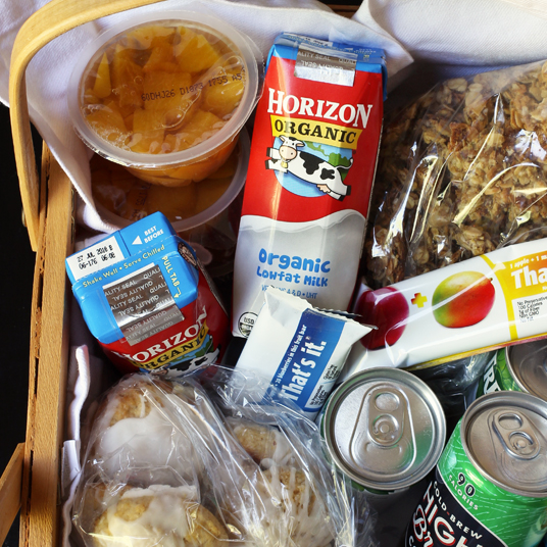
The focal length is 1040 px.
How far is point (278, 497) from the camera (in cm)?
46.5
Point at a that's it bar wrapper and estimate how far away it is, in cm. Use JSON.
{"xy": [510, 298], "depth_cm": 48.1}
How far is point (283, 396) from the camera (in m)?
0.499
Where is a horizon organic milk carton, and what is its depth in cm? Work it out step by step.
Location: (309, 176)
Edges: (247, 335), (336, 43)
Span in pixels = sqrt((336 - 247)^2 + (335 - 43)^2) = 305 px
Physical span: about 14.5 cm
Depth = focal length * physical span / span in pixels = 1040 * 14.5 / 305 = 49.4 cm
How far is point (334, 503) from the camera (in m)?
0.480
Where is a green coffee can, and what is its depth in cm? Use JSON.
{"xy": [489, 499], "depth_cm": 42.5}
